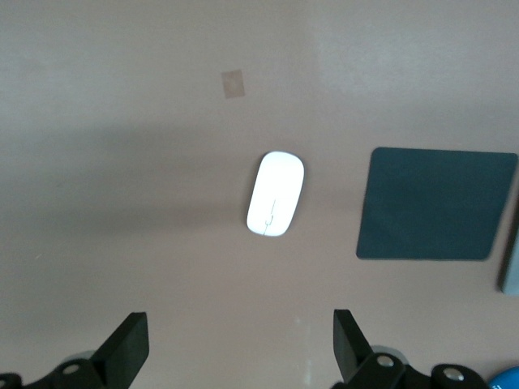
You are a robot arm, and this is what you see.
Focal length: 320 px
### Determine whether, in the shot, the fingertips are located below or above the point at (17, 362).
above

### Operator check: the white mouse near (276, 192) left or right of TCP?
right

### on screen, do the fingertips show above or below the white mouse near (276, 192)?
below

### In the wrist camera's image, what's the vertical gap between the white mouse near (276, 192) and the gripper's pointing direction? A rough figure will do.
up 48 millimetres

